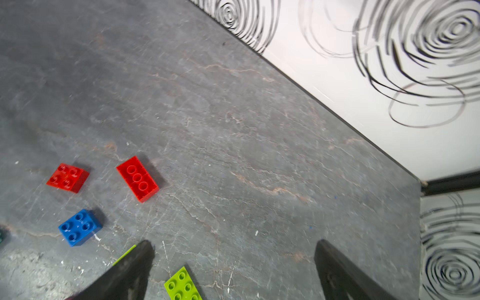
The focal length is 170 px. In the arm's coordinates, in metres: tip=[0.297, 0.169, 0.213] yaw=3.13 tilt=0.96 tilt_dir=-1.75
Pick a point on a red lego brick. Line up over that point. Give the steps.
Red lego brick: at (140, 182)
Where the gripper would land: (206, 242)
Error right in the picture ≈ -0.110 m
Error up in the picture ≈ 0.077 m
Picture right, in the arm's axes = (cos(yaw), sin(yaw)) = (cos(3.13), sin(3.13)) = (-1.000, 0.012)
Picture up, in the arm's axes = (-sin(yaw), cos(yaw)) = (-0.012, -1.000)
Move = error right * picture right + error up * picture up = -0.110 * (-1.000, 0.012) + 0.077 * (-0.012, -1.000) = (0.109, -0.078) m
Target = tip + move = (0.297, 0.169) + (0.109, -0.078) = (0.406, 0.091) m
Length of the move = sqrt(0.109^2 + (-0.078)^2) = 0.134 m
Lined up before the move (within 0.02 m)? 0.134 >= 0.02, so no
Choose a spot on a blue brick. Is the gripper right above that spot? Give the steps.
Blue brick: at (79, 228)
Where the gripper would land: (206, 242)
Error right in the picture ≈ -0.171 m
Error up in the picture ≈ 0.014 m
Picture right, in the arm's axes = (cos(yaw), sin(yaw)) = (cos(3.13), sin(3.13)) = (-1.000, 0.012)
Picture up, in the arm's axes = (-sin(yaw), cos(yaw)) = (-0.012, -1.000)
Move = error right * picture right + error up * picture up = -0.171 * (-1.000, 0.012) + 0.014 * (-0.012, -1.000) = (0.171, -0.016) m
Target = tip + move = (0.297, 0.169) + (0.171, -0.016) = (0.468, 0.153) m
Length of the move = sqrt(0.171^2 + (-0.016)^2) = 0.172 m
Lined up (within 0.02 m)? 0.172 >= 0.02, so no
